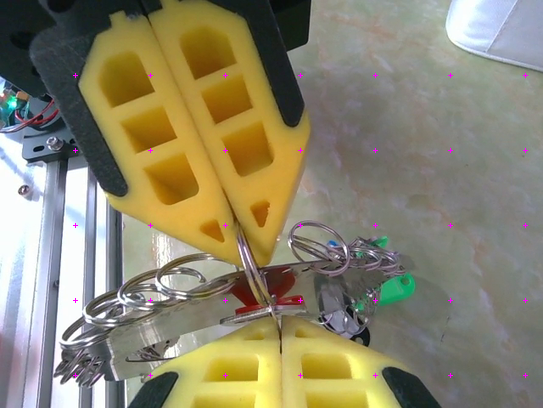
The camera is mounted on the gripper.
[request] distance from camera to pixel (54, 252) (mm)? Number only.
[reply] 274
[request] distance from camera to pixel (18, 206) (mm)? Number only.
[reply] 294
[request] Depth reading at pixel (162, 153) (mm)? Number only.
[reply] 76
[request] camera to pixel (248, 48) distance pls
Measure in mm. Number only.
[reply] 74
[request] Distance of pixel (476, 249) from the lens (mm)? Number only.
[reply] 245
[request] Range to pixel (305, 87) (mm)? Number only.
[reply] 324
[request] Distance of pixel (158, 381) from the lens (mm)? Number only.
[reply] 61
